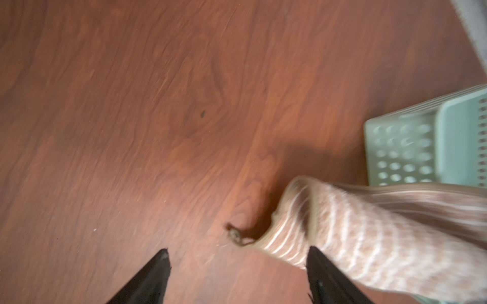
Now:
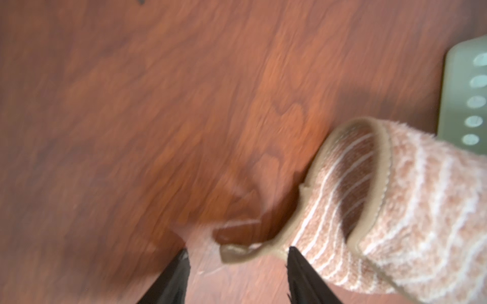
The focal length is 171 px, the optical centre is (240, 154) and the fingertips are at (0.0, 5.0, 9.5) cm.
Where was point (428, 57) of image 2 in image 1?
[351, 127]
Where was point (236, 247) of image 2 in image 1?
[236, 237]
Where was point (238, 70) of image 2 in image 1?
[240, 140]
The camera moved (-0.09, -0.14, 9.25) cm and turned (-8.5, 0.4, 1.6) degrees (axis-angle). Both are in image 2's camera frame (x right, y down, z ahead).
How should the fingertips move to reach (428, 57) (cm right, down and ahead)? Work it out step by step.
In image 1: (351, 127)
Lens distortion: small
Corrected for the turn = (351, 127) rotated by (8.5, -0.4, -1.6) degrees = (352, 97)
Disparity in x = 352 - 428 = -76 px
Pixels from centre = 352 - 240 = 112 px
Depth = (focal length * move right - pixels from centre * move ahead) / disparity = (171 * (-0.09) - 112 * 9.25) / (-76) = (-15.39 - 1036) / (-76) = -1051.39 / (-76) = 13.8 cm
Right of the camera: about 15.2 cm
Down from the camera: about -7.3 cm
From the fingertips = (right, down, depth) - fingertips = (15.2, -7.3, 13.8) - (0.0, 5.0, 9.5) = (15.2, -12.3, 4.3) cm
Would the fingertips close on that exact spot? no
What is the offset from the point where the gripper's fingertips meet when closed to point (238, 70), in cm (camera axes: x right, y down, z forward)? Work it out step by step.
In image 1: (240, 140)
Lens distortion: small, but non-square pixels can throw off triangulation
Depth: about 8.6 cm
Right of the camera: about -0.1 cm
Down from the camera: about -3.9 cm
From the fingertips = (right, down, depth) - fingertips = (-0.1, -3.9, 8.6) - (0.0, 5.0, 9.5) = (-0.1, -8.9, -0.9) cm
Would the fingertips close on that exact spot? no
